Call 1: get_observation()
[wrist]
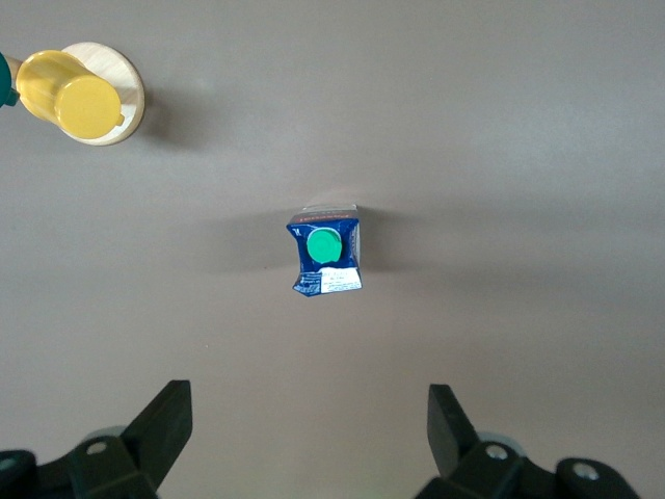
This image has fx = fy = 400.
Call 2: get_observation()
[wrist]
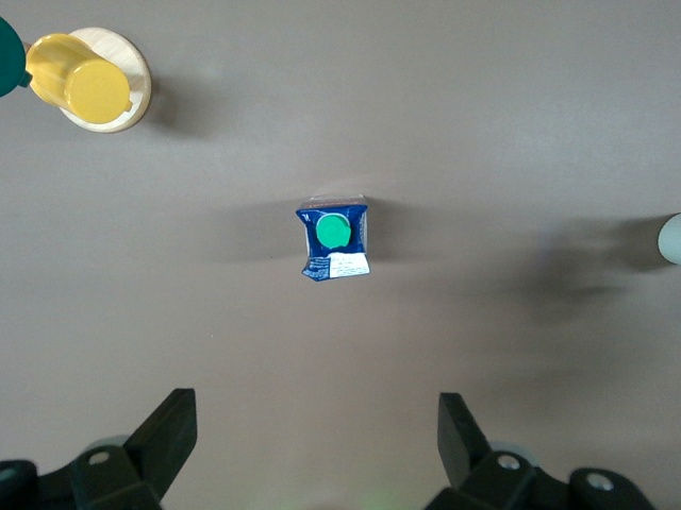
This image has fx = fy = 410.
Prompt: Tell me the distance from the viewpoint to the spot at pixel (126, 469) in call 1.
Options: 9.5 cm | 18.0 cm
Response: 9.5 cm

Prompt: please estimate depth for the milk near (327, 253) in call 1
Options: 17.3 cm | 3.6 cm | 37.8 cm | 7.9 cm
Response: 37.8 cm

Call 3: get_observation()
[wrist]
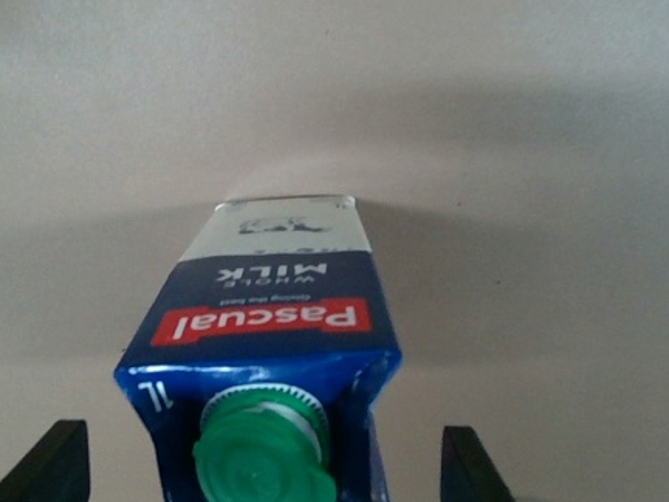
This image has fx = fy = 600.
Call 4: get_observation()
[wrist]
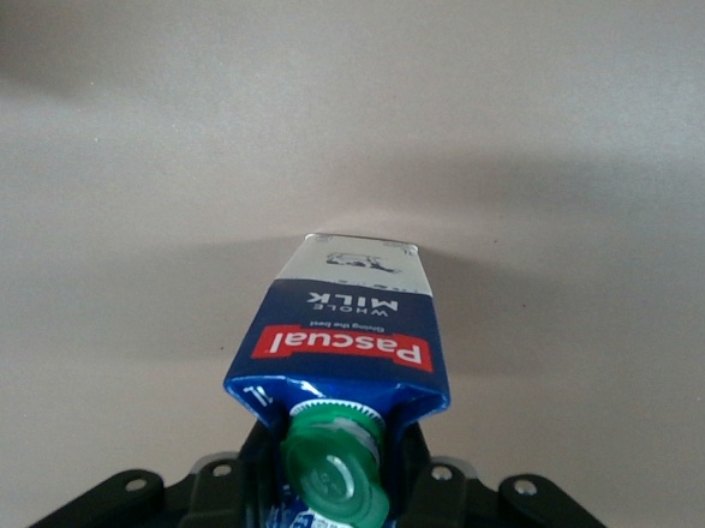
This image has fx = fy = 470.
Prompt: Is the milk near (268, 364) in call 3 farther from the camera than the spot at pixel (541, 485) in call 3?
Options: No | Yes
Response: No

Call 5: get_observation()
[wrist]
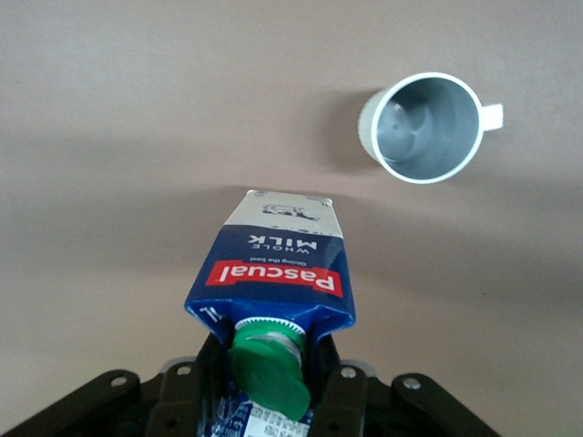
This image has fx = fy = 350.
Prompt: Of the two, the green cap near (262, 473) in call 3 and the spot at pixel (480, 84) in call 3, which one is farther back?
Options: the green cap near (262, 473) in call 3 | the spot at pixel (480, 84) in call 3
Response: the spot at pixel (480, 84) in call 3

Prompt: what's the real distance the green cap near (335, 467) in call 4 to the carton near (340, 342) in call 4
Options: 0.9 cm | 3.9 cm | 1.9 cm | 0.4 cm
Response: 3.9 cm

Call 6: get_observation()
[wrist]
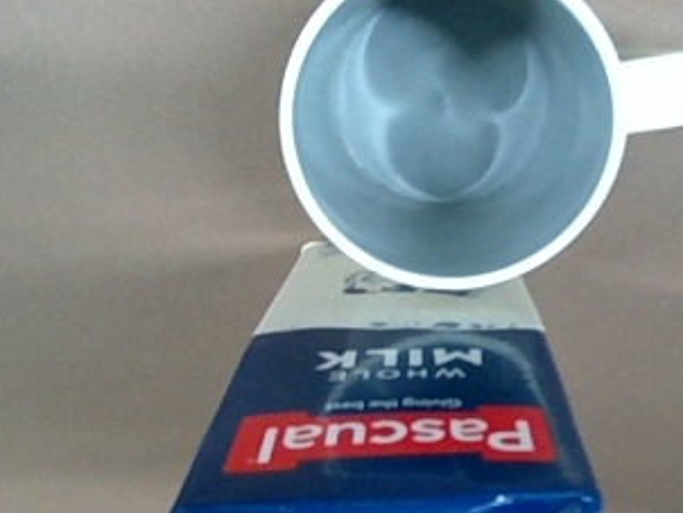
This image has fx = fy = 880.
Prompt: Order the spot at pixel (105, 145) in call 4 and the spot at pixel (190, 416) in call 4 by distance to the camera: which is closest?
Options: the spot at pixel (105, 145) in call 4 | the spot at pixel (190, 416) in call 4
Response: the spot at pixel (105, 145) in call 4

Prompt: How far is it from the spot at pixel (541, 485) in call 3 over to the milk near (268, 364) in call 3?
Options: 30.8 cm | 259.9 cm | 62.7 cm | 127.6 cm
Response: 30.8 cm

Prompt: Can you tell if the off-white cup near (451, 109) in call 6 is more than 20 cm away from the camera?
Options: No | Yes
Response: Yes

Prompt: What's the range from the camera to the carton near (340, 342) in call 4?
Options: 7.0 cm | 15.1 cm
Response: 15.1 cm

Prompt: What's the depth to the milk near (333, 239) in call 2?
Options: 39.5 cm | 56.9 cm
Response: 39.5 cm

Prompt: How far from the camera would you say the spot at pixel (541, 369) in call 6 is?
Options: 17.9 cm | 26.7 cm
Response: 17.9 cm

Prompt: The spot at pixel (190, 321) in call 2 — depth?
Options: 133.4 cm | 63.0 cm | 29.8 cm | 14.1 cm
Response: 63.0 cm

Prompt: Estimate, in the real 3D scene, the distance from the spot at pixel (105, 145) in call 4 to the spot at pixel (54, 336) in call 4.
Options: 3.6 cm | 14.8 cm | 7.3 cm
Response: 14.8 cm

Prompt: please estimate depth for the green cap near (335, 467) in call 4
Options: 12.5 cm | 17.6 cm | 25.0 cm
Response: 12.5 cm

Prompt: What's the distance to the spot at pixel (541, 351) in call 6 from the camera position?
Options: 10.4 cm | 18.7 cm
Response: 18.7 cm

